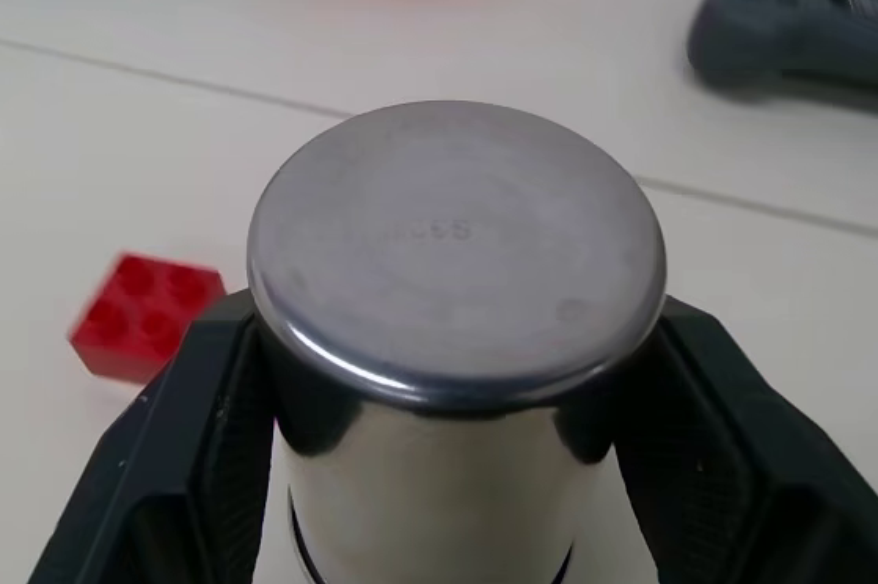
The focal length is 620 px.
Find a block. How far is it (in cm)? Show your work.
Location: (126, 335)
Opposite edges: (92, 373), (181, 263)
Size in pixels = sqrt((181 - 92)^2 + (373 - 263)^2) = 141 px
Real size: about 3.7 cm
Distance = focal length * real size / size in pixels = 620 * 3.7 / 141 = 16.3 cm
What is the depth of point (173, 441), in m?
0.060
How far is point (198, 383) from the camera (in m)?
0.066
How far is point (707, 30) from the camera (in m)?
0.227
